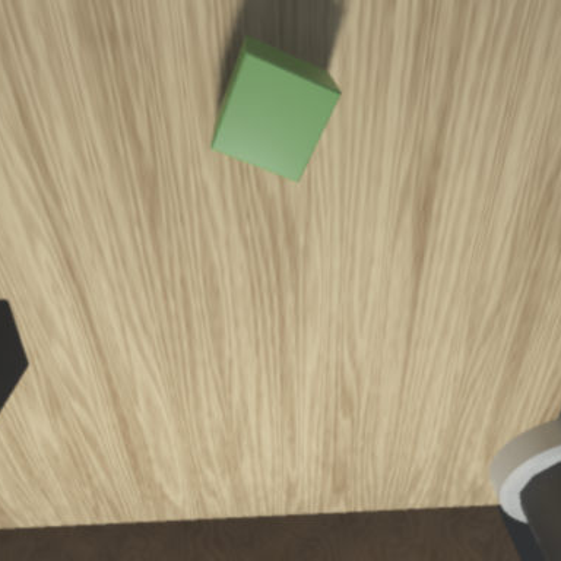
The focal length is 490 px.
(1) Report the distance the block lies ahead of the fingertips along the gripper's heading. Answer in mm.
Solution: Looks like 98 mm.
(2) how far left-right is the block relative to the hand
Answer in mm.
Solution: 7 mm to the left, approximately.
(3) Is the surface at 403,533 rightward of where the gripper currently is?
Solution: Yep
